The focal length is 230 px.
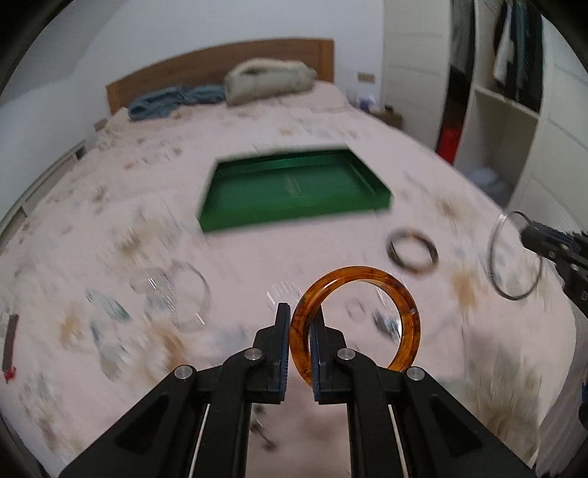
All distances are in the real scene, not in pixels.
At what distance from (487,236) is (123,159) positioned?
116.7 centimetres

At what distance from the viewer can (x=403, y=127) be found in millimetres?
1447

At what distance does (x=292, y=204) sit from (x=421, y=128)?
1518 mm

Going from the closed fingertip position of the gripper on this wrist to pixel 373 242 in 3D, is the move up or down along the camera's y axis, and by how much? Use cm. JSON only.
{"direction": "up", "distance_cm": 4.6}

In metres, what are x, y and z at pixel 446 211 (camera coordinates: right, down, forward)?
(0.272, -0.072, 0.348)

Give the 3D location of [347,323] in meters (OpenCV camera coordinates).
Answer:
(0.051, 0.076, 0.221)

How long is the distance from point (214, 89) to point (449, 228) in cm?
148.1

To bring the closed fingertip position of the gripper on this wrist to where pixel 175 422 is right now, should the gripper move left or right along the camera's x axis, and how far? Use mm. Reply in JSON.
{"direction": "left", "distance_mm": 33}

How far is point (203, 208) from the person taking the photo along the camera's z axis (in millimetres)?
330

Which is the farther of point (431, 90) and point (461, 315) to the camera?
point (431, 90)

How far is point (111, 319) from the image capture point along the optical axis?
0.687ft

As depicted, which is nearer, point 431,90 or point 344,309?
point 344,309

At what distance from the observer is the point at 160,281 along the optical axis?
25.8cm

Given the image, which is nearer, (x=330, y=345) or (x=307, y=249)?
(x=330, y=345)

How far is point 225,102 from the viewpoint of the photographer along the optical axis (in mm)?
1129

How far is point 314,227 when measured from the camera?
325 millimetres

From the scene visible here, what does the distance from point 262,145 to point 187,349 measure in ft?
1.783

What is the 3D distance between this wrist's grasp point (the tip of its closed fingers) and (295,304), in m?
0.110

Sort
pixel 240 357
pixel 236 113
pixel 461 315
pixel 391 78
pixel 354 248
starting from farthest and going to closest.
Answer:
pixel 391 78
pixel 236 113
pixel 354 248
pixel 461 315
pixel 240 357

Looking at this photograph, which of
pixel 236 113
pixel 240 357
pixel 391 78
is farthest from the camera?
pixel 391 78

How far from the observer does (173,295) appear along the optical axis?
245 mm

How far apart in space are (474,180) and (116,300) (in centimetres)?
169.6

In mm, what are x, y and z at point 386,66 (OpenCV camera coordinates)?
(739, -1544, 1322)

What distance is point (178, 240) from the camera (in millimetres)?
312

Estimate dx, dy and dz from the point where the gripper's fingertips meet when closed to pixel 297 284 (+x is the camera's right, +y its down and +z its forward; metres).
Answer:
(-0.002, 0.004, 0.126)

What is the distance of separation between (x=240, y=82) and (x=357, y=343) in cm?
135.9

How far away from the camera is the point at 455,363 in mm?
175
